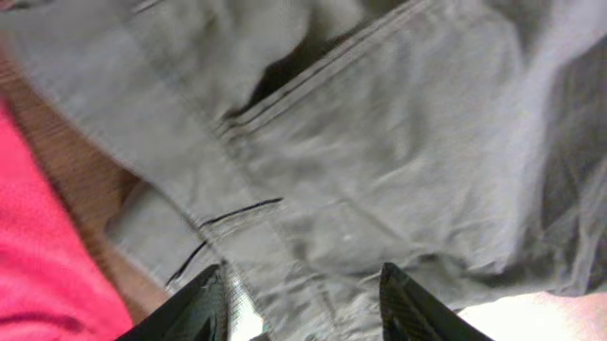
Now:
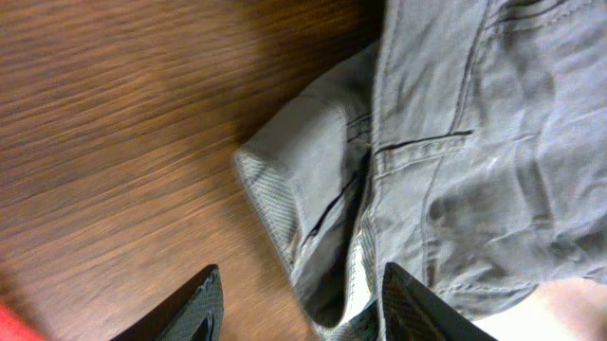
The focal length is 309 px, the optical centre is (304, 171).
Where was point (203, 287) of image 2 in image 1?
on the gripper
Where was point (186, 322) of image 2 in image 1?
on the gripper
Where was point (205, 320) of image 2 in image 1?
on the gripper
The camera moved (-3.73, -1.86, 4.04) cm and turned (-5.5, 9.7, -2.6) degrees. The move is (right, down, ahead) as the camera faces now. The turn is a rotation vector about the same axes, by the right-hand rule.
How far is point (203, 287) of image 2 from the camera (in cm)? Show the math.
Same point in image 1: it moves with the camera, so can't triangulate
Depth ≈ 7.8 cm
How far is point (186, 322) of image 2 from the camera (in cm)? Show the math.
Same point in image 1: it moves with the camera, so can't triangulate
Depth ≈ 6.8 cm
